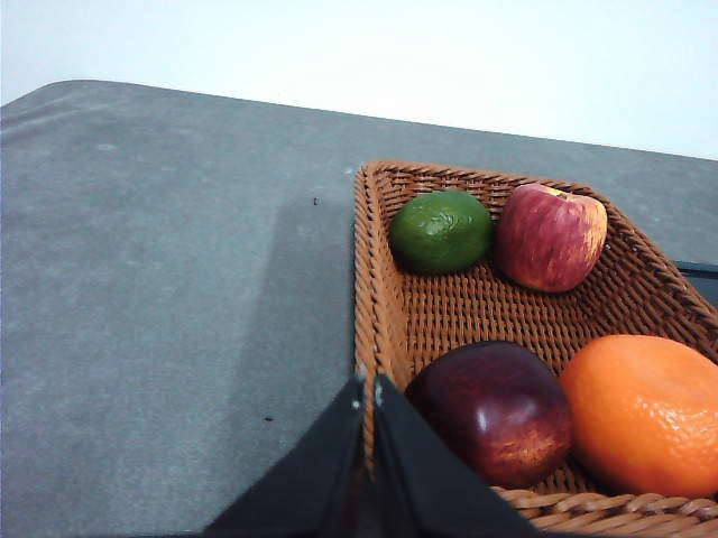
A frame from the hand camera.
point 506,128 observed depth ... 72.7 cm
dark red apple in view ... True
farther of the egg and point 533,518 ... No egg visible
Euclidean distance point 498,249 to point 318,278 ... 13.0 cm
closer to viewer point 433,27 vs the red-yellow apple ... The red-yellow apple
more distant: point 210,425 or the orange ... Point 210,425
